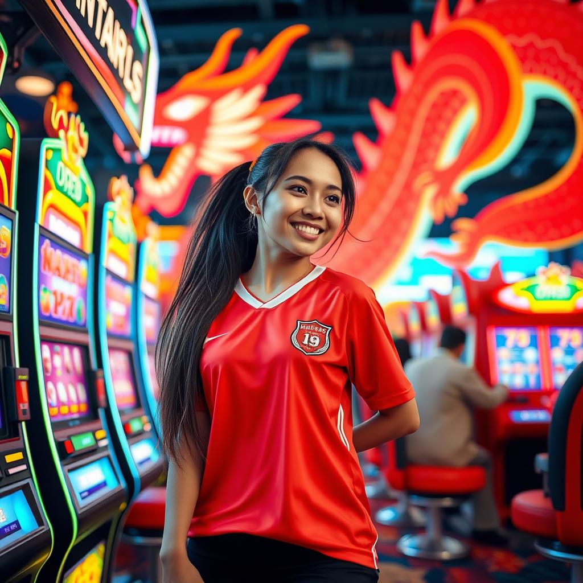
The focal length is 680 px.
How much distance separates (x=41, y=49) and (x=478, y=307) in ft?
20.5

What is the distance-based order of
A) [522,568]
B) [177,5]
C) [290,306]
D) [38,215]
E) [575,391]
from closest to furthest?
[290,306]
[38,215]
[575,391]
[522,568]
[177,5]

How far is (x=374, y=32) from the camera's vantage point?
8.13 metres

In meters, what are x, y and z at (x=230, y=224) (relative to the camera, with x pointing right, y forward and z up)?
(-0.13, 1.49, 0.15)

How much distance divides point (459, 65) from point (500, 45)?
0.32 meters

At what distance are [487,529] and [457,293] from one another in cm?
166

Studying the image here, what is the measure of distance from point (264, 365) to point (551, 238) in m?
3.94

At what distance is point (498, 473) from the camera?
4645mm

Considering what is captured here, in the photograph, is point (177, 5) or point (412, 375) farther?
point (177, 5)

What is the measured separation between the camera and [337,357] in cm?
124

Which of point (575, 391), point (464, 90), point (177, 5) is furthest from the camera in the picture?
point (177, 5)

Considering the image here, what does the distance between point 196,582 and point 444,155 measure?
432 centimetres

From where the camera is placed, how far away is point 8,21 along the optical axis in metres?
2.50

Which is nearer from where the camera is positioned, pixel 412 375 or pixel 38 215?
pixel 38 215

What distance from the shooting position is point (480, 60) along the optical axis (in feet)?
15.6

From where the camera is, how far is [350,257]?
5.21 m

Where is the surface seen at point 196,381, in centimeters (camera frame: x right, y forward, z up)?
(-18, 129, -17)

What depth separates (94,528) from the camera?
2.03 metres

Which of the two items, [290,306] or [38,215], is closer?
[290,306]

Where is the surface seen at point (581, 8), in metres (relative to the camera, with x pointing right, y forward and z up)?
(1.98, 4.64, 1.93)

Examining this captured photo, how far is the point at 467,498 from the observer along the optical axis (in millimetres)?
3990

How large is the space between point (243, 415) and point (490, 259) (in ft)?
37.1

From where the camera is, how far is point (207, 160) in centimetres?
496
